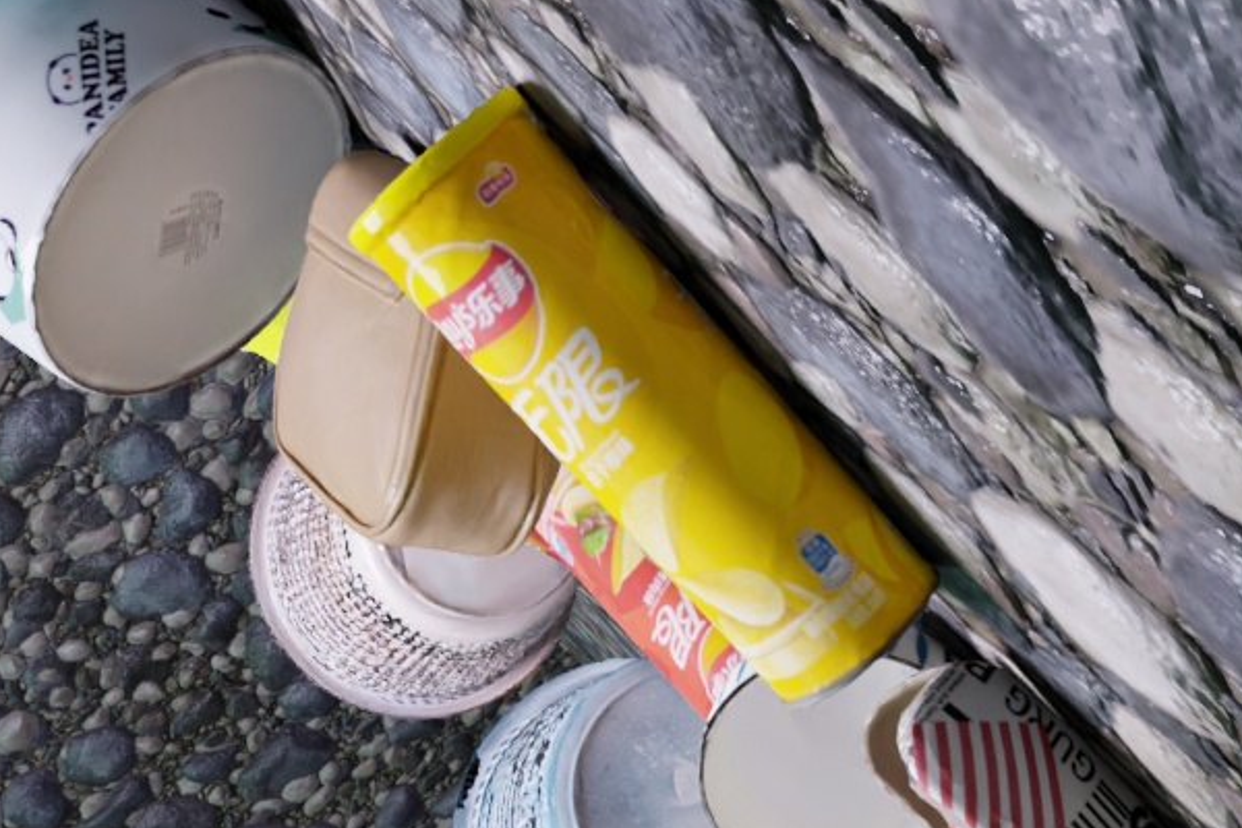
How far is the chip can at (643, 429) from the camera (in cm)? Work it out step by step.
Opposite edges: (421, 156), (866, 667)
Physical size across the view ≈ 22.1 cm
Apparent size = √((866 - 421)² + (667 - 156)²) = 678 px
Focal length ≈ 1900 px
Distance = focal length × physical size / apparent size = 1900 × 22.1 / 678 = 61.9 cm
